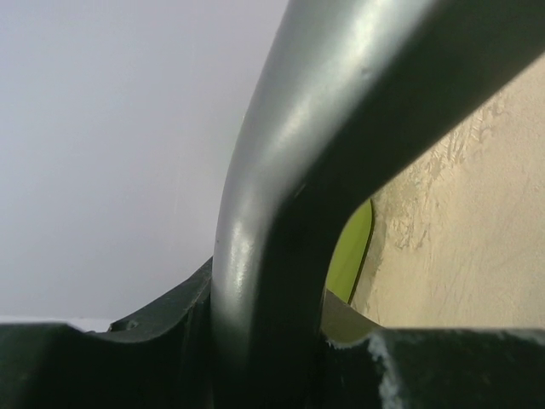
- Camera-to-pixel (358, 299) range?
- Roughly 399mm from the viewpoint.
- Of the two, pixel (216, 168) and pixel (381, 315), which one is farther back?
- It's pixel (216, 168).
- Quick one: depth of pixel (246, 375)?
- About 72mm from the camera.
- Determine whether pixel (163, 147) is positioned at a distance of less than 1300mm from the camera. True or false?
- true
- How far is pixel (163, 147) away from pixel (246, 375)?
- approx 573mm
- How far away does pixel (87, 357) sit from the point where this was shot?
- It's roughly 36mm from the lens.
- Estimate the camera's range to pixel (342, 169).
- I'd say 55mm.
